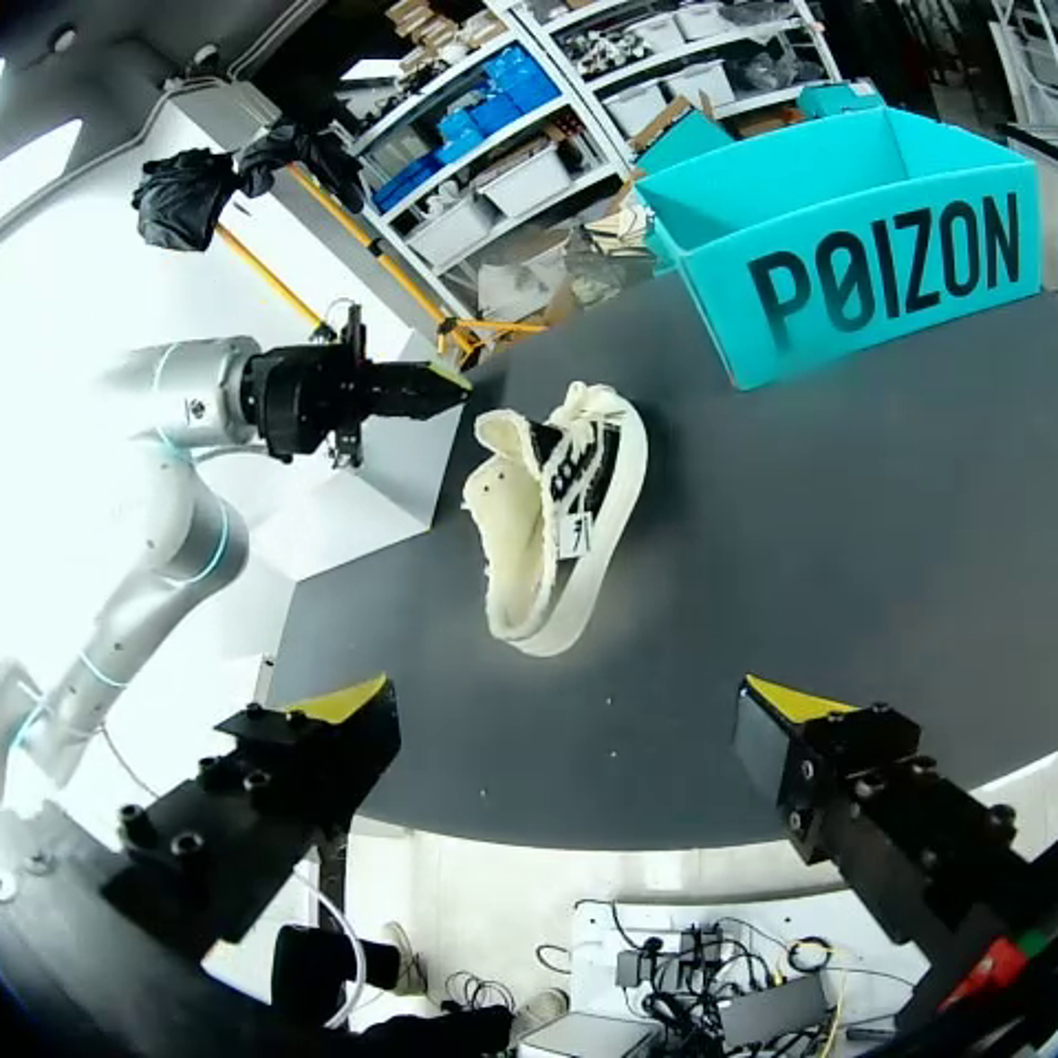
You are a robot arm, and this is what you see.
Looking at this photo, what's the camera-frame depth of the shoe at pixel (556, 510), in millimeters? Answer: Measured from the camera, the shoe at pixel (556, 510) is 340 mm away.
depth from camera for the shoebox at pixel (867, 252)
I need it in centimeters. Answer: The camera sees the shoebox at pixel (867, 252) at a depth of 27.2 cm.
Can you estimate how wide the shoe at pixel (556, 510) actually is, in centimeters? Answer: Measured across, the shoe at pixel (556, 510) comes to 13.9 cm.
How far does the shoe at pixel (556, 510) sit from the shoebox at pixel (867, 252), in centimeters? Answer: Measured in 3D, the distance from the shoebox at pixel (867, 252) to the shoe at pixel (556, 510) is 33.7 cm.
